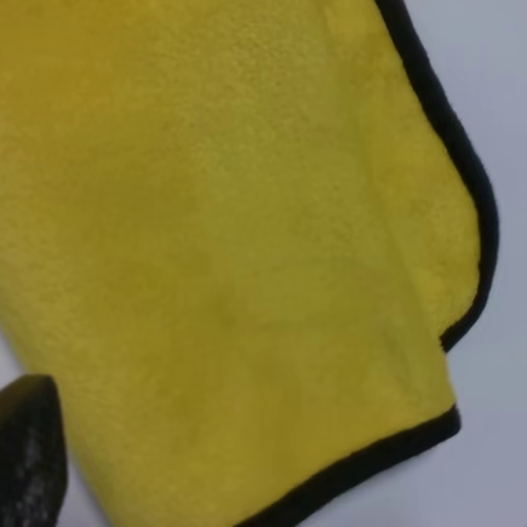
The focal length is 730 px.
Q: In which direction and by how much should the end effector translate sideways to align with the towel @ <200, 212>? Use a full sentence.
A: To line the gripper up with the towel @ <200, 212>, it needs to move 4 cm to the left.
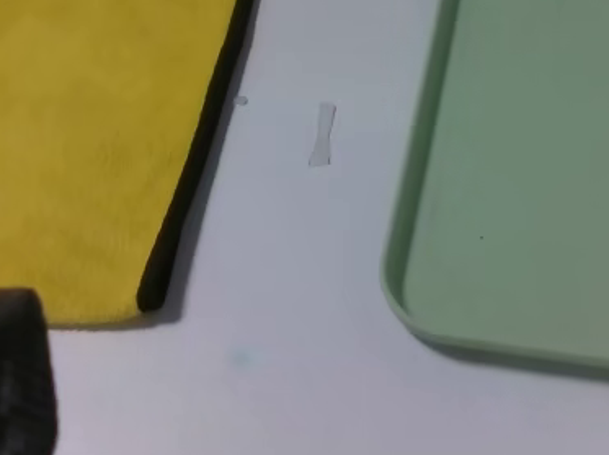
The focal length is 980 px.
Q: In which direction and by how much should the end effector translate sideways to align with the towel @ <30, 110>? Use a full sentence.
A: To line the gripper up with the towel @ <30, 110>, it needs to move 18 cm to the left.
